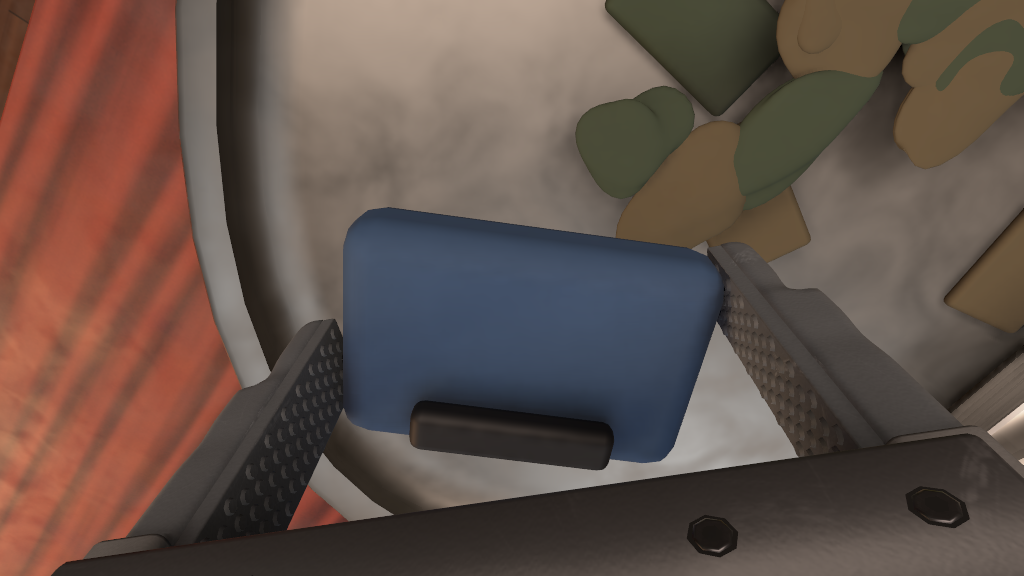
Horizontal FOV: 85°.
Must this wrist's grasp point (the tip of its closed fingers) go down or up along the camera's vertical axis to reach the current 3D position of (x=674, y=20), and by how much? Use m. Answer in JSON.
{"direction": "up", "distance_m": 0.131}

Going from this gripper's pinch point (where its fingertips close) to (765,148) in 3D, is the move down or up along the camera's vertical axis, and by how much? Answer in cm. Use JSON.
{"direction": "up", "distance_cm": 7.0}

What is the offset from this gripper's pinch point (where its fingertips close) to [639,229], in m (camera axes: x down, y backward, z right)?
(-0.036, -0.117, 0.059)

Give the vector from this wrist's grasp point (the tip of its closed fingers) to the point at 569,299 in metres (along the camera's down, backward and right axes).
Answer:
(-0.005, 0.027, 0.010)

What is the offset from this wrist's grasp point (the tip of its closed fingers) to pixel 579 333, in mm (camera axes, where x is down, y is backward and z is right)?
(3, 23, 13)

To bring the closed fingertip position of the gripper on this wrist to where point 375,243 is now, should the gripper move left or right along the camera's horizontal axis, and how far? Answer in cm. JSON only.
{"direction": "left", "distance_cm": 3.2}

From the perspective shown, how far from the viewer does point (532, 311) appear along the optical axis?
0.417 ft

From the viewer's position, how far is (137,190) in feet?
1.05

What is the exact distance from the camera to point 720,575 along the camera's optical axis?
5.1cm

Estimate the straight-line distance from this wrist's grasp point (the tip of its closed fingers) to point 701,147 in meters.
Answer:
0.15

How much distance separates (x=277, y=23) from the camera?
0.27m

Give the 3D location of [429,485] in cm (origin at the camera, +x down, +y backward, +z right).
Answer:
(14.1, -39.8, -5.9)

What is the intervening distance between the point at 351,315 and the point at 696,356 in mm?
82

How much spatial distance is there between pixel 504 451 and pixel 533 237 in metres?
0.05

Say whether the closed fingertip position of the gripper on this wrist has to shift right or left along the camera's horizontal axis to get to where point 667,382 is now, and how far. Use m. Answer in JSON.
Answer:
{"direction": "right", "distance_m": 0.035}

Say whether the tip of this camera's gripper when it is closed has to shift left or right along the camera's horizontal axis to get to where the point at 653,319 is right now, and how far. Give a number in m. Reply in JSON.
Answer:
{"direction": "right", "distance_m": 0.030}

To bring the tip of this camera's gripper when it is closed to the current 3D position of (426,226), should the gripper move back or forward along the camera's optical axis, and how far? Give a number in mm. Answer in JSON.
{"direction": "back", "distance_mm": 27}

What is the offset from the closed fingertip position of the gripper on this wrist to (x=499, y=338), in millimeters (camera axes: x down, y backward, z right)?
(4, 22, -5)

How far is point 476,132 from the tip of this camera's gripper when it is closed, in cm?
16.7

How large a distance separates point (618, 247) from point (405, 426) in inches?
2.76
